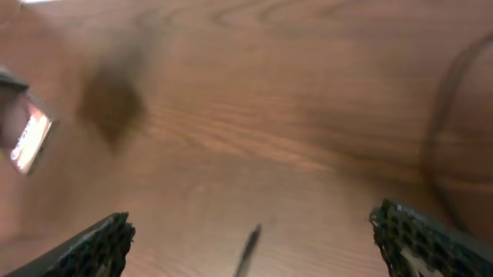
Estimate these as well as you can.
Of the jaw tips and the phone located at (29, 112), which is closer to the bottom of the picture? the jaw tips
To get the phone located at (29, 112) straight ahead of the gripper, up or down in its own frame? down
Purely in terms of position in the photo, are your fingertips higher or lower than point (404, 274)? higher
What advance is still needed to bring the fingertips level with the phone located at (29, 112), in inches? 8.0 inches
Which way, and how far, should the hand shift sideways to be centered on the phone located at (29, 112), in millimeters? 254 millimeters left
